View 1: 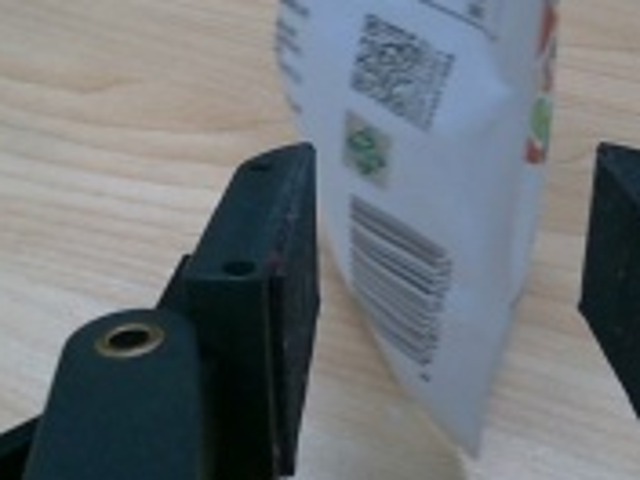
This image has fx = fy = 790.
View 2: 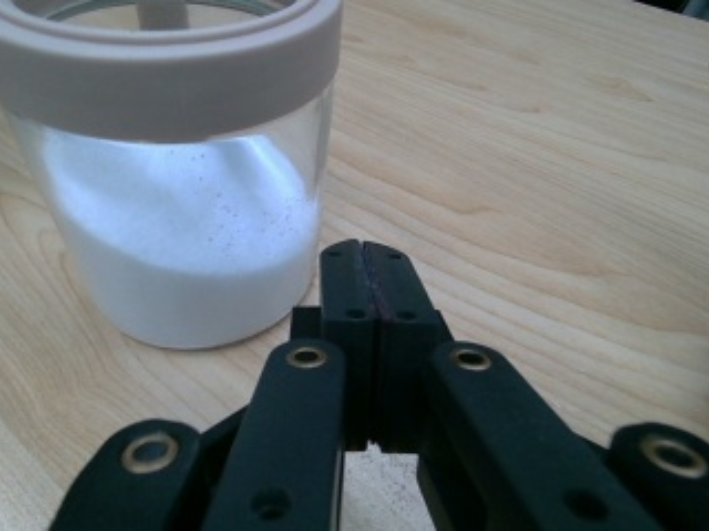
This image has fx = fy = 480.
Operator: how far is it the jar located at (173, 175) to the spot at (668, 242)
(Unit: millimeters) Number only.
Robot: 199
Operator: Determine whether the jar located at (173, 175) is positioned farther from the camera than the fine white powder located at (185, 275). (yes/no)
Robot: no
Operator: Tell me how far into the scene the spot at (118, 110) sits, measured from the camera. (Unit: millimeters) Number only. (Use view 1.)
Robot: 255
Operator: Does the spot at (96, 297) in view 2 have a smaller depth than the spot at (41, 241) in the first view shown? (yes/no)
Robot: yes
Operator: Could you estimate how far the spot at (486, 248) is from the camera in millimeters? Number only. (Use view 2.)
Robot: 190
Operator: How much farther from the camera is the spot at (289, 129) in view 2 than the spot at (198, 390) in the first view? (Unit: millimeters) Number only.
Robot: 38
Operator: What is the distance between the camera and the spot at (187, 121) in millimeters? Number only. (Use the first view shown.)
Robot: 252
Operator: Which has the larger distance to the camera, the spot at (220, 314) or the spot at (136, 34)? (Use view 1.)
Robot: spot at (136, 34)
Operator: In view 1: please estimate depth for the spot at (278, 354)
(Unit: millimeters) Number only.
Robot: 76
